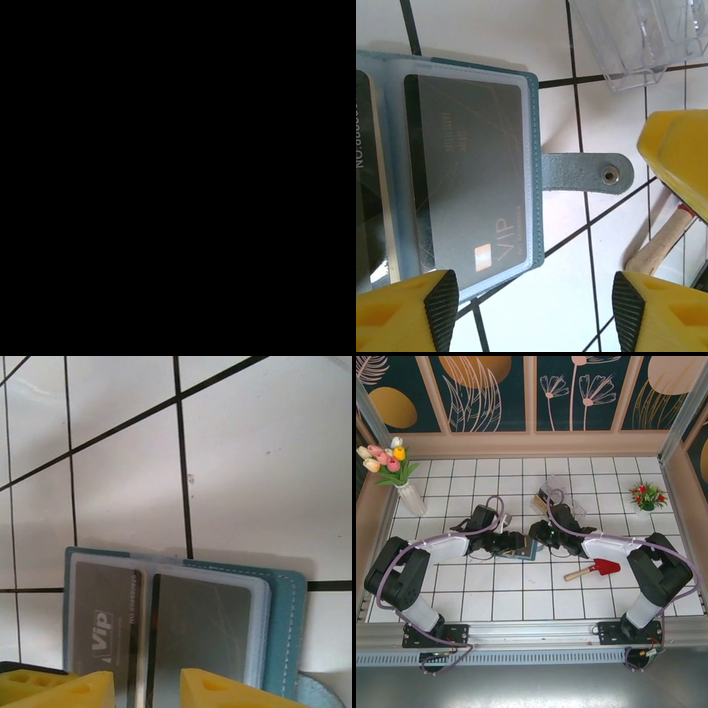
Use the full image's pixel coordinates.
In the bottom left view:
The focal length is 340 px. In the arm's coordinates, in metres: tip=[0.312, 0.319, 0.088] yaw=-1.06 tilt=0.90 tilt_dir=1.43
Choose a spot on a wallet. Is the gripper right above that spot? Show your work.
Wallet: at (285, 628)
Spot straight below the gripper: (256, 648)
Offset right in the picture ≈ 0.009 m
Offset up in the picture ≈ 0.009 m
Picture right, in the arm's axes = (cos(yaw), sin(yaw)) = (cos(-1.06), sin(-1.06)) = (0.489, -0.872)
Picture up, in the arm's axes = (-sin(yaw), cos(yaw)) = (0.872, 0.489)
Move = offset right · picture right + offset up · picture up = 0.009 · (0.489, -0.872) + 0.009 · (0.872, 0.489) = (0.012, -0.003) m
Goal = tip + move = (0.312, 0.319) + (0.012, -0.003) = (0.324, 0.316) m
Distance to move = √(0.012² + (-0.003)²) = 0.012 m
Lined up (within 0.02 m)? 0.012 < 0.02, so yes
